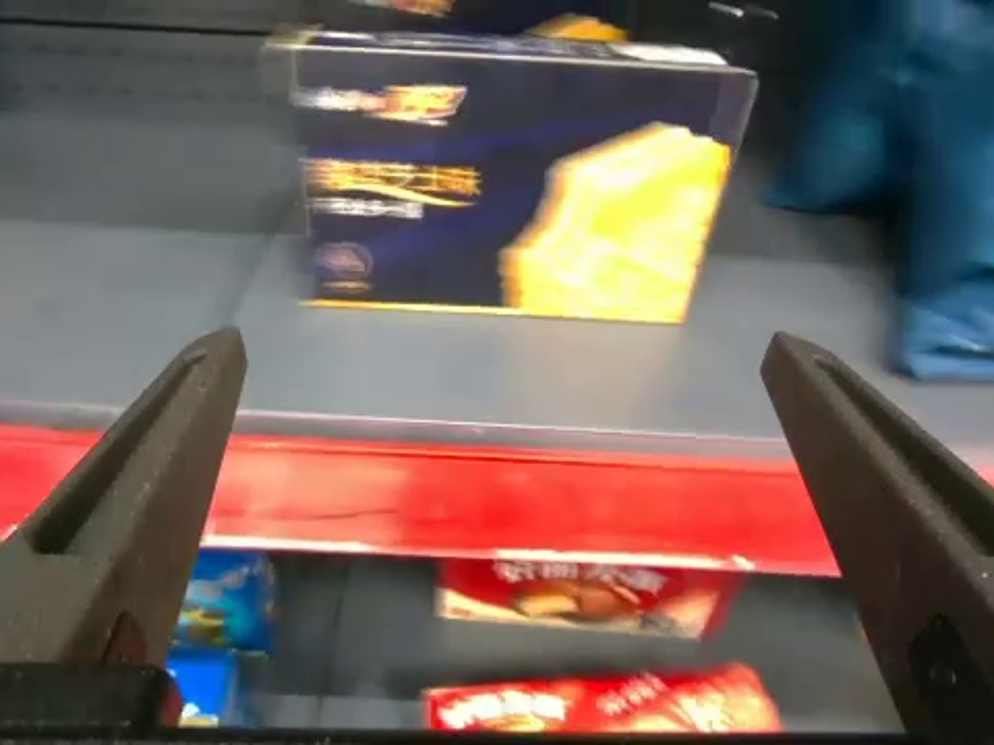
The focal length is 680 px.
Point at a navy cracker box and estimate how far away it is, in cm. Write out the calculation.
Position in the image: (516, 158)
Edges: (303, 165), (723, 186)
Apparent size = √((723 − 303)² + (186 − 165)²) = 421 px
True size ≈ 17.6 cm
Distance = focal length × true size / apparent size = 680 × 17.6 / 421 = 28.4 cm
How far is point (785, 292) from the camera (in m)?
0.346
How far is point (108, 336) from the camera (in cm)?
28.6
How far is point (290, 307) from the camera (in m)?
0.311
